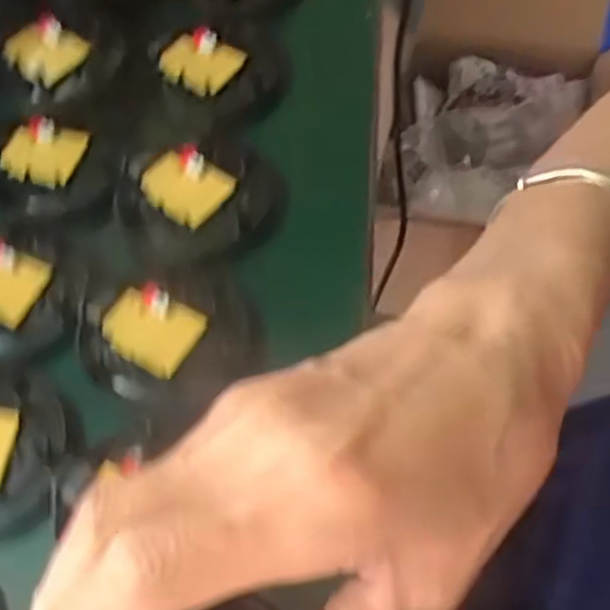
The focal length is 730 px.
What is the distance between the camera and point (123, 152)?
35.2cm

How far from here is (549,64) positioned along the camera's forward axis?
1.20 meters

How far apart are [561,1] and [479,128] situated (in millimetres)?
228

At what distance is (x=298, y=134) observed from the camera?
60.1cm

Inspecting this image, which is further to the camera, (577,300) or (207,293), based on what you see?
(207,293)

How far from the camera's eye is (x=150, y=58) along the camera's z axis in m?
0.37

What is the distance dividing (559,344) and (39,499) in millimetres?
186

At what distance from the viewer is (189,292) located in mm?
312

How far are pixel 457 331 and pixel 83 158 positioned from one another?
227mm

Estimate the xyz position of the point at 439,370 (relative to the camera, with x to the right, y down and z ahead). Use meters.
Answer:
(0.032, 0.016, 0.178)

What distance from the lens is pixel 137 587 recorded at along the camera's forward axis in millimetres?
136

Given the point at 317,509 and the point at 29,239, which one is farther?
the point at 29,239

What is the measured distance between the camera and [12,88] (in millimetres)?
348

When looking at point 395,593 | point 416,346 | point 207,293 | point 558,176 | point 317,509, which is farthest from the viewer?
point 207,293

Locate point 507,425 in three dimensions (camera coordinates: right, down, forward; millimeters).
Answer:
(46, 28, 173)

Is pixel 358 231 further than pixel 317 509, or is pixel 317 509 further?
pixel 358 231

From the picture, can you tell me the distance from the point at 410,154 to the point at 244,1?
703 mm

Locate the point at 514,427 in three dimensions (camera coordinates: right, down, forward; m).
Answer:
(0.048, 0.029, 0.174)

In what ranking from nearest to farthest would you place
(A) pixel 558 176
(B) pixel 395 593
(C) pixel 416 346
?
1. (B) pixel 395 593
2. (C) pixel 416 346
3. (A) pixel 558 176

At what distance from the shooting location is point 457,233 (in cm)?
86.6

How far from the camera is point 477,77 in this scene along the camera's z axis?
114.7 cm

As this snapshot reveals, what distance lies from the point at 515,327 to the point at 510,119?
955 mm

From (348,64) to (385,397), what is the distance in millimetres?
445
